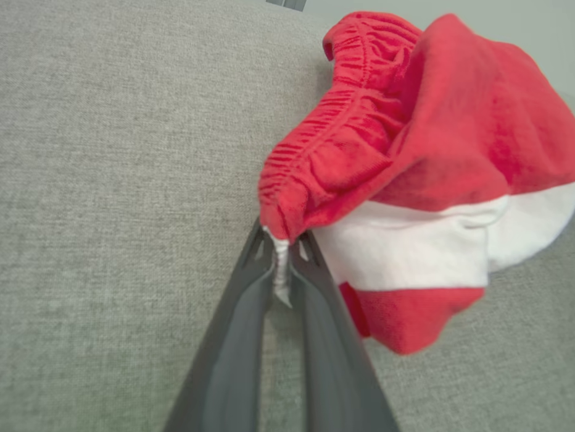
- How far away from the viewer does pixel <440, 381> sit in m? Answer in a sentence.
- Seen from the camera, pixel <440, 381> lies at a depth of 0.114 metres.
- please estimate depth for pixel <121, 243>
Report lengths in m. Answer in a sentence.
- Relative to the camera, pixel <121, 243> sits at a depth of 0.099 metres.
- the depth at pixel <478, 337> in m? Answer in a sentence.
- Seen from the camera, pixel <478, 337> lies at a depth of 0.128 metres.
